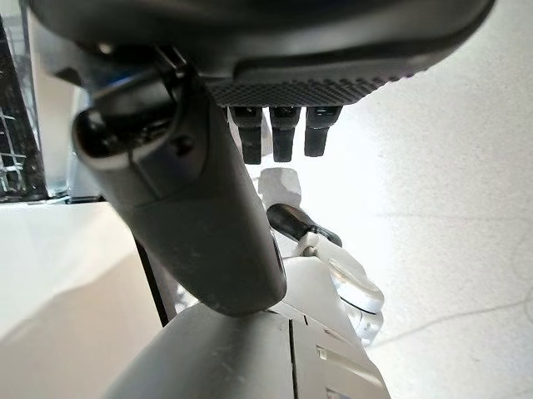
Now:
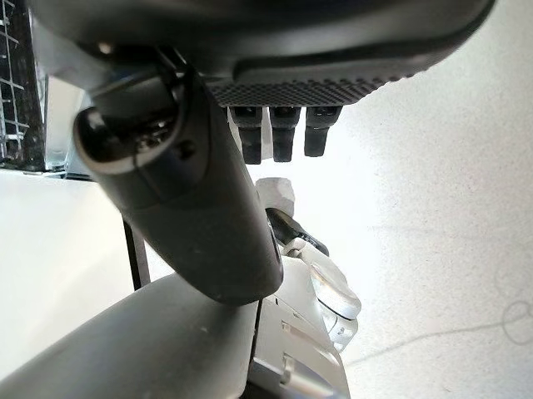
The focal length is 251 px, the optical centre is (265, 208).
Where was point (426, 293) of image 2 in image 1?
[445, 269]
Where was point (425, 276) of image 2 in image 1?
[442, 252]
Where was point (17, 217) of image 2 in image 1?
[30, 248]
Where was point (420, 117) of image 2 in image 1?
[419, 91]
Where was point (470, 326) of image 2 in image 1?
[493, 295]
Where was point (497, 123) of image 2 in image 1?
[499, 87]
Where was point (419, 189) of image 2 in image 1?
[426, 166]
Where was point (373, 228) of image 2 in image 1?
[384, 210]
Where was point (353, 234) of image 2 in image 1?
[364, 219]
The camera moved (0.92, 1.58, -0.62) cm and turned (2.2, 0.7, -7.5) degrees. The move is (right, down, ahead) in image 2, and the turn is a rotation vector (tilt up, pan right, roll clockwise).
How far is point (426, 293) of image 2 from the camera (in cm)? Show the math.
Same point in image 1: (445, 269)
Lens distortion: small
Without the rotation = (445, 269) rotated by (-2.2, -0.7, 7.5) degrees = (432, 302)
Parallax in y = 302 − 293 = 9 px, too small to triangulate
Depth ≈ 56.7 cm
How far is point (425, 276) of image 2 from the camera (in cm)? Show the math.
Same point in image 1: (442, 252)
Lens distortion: small
Without the rotation = (442, 252) rotated by (-2.2, -0.7, 7.5) degrees = (431, 284)
Parallax in y = 284 − 276 = 8 px, too small to triangulate
Depth ≈ 56.7 cm
